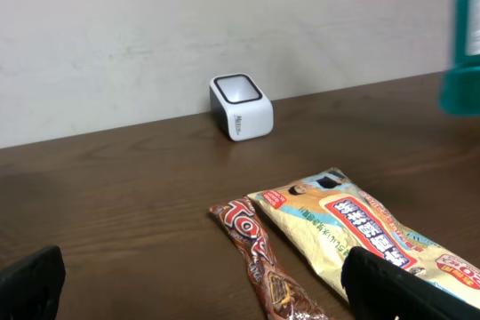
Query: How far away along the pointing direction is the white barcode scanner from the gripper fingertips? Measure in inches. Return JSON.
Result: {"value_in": 16.4}
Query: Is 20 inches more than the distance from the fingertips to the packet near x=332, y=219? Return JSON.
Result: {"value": true}
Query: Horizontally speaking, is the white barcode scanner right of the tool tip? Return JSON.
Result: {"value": true}
